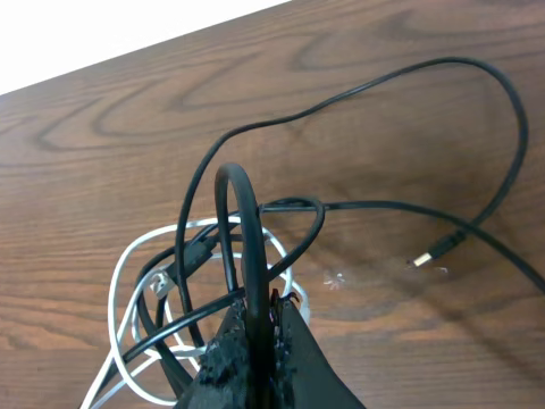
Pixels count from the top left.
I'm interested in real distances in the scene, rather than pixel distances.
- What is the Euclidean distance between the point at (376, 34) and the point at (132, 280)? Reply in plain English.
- It comes to 12.5 in.
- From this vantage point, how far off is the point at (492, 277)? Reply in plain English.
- The point at (492, 277) sits about 9.6 in away.
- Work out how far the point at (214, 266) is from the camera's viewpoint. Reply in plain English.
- Looks like 11.9 in.
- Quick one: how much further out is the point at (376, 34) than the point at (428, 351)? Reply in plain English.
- The point at (376, 34) sits 4.3 in further back.
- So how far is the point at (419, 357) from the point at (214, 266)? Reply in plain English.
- I'd say 6.4 in.
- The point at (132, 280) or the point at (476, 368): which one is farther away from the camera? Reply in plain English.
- The point at (132, 280), by depth.
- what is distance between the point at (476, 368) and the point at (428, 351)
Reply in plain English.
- 1.0 in or so.
